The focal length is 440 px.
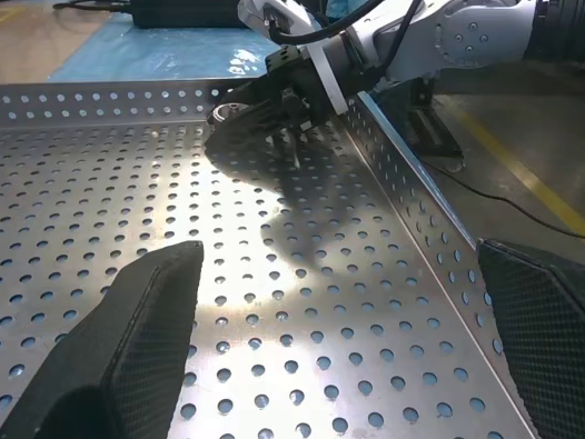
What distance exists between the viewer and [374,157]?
335 mm

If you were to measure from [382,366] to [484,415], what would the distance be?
1.77 inches

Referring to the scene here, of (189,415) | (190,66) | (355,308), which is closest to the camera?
(189,415)

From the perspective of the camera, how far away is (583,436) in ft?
0.220

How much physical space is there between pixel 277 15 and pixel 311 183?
122 millimetres

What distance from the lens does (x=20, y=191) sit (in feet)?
1.008

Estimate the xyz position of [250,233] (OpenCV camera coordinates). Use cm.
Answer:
(-2.6, 0.9, 27.3)

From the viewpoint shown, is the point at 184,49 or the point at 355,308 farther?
the point at 184,49

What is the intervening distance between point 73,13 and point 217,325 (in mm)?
812

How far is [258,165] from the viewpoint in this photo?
344mm

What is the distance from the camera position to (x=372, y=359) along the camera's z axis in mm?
199

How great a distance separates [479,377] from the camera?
7.48 inches

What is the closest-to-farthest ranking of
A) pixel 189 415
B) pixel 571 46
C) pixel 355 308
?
pixel 189 415 < pixel 355 308 < pixel 571 46

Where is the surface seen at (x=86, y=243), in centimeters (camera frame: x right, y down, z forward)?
(-12.5, 1.5, 26.2)

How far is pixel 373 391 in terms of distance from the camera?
0.186 metres

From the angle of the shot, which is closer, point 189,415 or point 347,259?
point 189,415

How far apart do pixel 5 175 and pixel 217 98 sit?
0.190m

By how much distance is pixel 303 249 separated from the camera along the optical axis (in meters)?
0.260

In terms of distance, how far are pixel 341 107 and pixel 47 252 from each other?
0.738 feet

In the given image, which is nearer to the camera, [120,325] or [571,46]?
[120,325]

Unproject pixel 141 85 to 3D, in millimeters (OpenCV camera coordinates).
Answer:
(-139, -124, 400)

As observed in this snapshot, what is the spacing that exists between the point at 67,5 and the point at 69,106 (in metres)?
0.572

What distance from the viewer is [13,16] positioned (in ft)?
2.535
